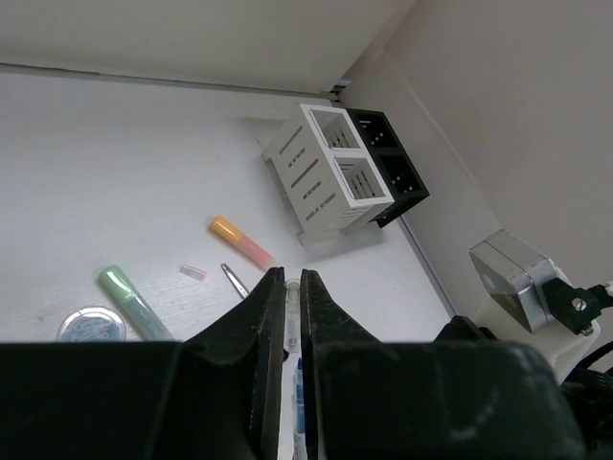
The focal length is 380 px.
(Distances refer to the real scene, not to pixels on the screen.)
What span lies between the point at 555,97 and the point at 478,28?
19.7cm

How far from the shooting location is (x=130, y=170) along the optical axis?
0.515 m

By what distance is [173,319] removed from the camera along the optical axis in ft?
1.493

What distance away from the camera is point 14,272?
386 millimetres

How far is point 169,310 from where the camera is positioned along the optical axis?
1.495ft

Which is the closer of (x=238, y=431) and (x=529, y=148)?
(x=238, y=431)

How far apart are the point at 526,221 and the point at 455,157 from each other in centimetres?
19.1

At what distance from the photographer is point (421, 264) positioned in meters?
0.795

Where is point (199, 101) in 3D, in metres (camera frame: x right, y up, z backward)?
(-0.191, 0.233, -0.649)

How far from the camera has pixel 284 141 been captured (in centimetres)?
62.3

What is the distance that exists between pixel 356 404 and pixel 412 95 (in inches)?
35.39

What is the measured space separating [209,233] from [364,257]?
298 millimetres

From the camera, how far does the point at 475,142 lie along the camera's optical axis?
75.1cm

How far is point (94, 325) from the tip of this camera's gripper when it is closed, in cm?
30.8

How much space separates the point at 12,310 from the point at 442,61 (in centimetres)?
82.3

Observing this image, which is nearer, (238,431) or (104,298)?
(238,431)

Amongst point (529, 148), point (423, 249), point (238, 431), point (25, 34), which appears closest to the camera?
point (238, 431)

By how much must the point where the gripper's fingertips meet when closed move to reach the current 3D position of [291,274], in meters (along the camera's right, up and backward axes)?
(-0.022, -0.045, -0.437)

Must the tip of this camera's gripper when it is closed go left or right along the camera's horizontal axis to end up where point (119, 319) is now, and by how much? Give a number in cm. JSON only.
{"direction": "left", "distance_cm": 18.8}

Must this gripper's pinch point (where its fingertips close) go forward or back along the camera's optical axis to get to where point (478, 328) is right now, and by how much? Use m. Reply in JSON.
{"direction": "forward", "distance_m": 0.078}

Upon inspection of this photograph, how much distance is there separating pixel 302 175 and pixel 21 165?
36.9 cm

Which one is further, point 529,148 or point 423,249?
point 423,249

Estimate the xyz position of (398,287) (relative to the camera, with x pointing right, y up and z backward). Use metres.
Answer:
(0.171, -0.100, -0.713)

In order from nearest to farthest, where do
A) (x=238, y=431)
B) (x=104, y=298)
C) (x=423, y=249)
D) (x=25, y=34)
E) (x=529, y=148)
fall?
(x=238, y=431) < (x=104, y=298) < (x=25, y=34) < (x=529, y=148) < (x=423, y=249)

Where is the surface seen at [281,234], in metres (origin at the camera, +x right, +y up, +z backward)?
(-0.046, 0.002, -0.611)

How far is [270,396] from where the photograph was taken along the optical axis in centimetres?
8.4

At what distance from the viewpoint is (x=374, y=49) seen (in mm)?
866
